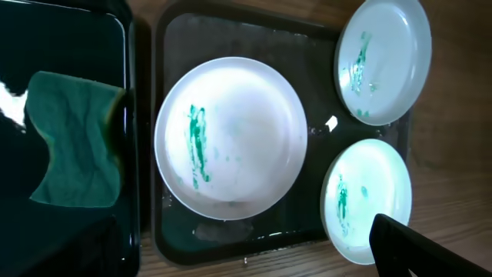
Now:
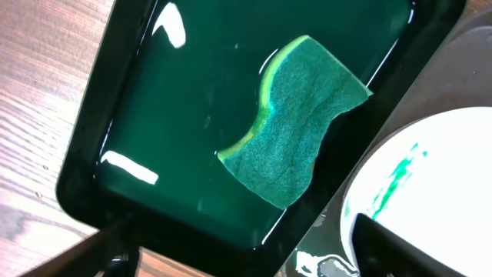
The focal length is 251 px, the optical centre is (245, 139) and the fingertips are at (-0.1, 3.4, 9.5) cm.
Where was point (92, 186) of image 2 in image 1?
out of view
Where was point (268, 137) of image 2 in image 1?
[59, 158]
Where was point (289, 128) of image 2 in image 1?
[67, 143]
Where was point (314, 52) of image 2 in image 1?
[48, 80]
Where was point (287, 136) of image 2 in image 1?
[71, 150]
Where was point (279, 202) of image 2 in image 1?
[104, 202]
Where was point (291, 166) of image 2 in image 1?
[97, 169]
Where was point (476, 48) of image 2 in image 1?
[184, 30]
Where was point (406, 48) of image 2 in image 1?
[128, 47]
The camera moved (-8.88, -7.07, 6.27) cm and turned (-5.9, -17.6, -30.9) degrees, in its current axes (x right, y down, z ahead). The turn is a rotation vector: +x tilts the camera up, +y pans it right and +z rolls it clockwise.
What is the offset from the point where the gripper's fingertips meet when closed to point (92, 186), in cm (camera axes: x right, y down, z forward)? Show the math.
Match in image 1: out of view, so can't triangulate
Depth by eye: about 21.6 cm
Right of the camera = (x - centre x) * depth / focal length = (92 - 245) * 21.6 / 251 = -13.2 cm
Down from the camera = (y - centre y) * depth / focal length = (186 - 139) * 21.6 / 251 = 4.0 cm
From the fingertips = (right, down, depth) - fingertips = (-13.2, 4.0, 21.6) - (-0.1, 3.4, 9.5) = (-13.1, 0.6, 12.1) cm
Between the fingers? no
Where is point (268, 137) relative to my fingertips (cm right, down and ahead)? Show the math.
Match in image 1: (59, 158)
Lens distortion: small
With the camera's turn undone = (59, 158) rotated by (5.9, 17.6, 30.9) degrees = (174, 66)
Shift in x = 174 - 268 = -94 px
Pixels from centre = 174 - 245 = -71 px
Depth = (focal length * move right - pixels from centre * move ahead) / shift = (251 * (-8.88) - (-71) * 6.27) / (-94) = (-2228.88 - (-445.17)) / (-94) = -1783.71 / (-94) = 19.0 cm
Right of the camera = (x - centre x) * depth / focal length = (268 - 245) * 19.0 / 251 = 1.7 cm
Down from the camera = (y - centre y) * depth / focal length = (137 - 139) * 19.0 / 251 = -0.2 cm
From the fingertips = (right, down, depth) - fingertips = (1.7, -0.2, 19.0) - (-0.1, 3.4, 9.5) = (1.8, -3.6, 9.5) cm
Between the fingers? no
